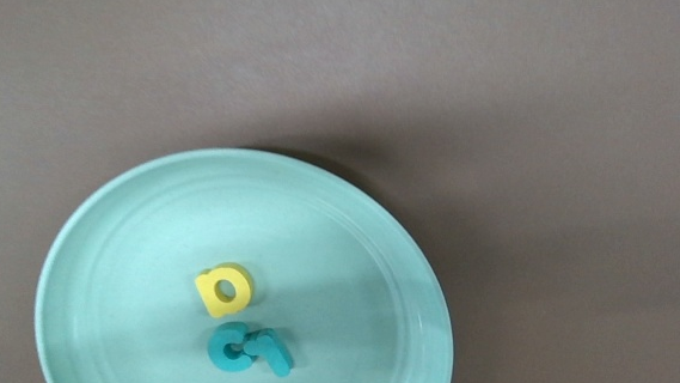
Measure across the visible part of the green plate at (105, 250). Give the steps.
Actual size ≈ 19.4 cm
Edge pixels: (35, 330), (451, 330)
Size in the image = 451 - 35 = 416 px
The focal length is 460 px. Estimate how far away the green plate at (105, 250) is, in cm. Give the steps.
Depth = focal length · actual size / size in the image = 460 · 19.4 / 416 = 21.5 cm
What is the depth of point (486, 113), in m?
0.201
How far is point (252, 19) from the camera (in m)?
0.199
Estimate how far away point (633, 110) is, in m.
0.196
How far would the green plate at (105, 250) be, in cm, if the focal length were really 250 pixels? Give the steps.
Depth = focal length · actual size / size in the image = 250 · 19.4 / 416 = 11.7 cm
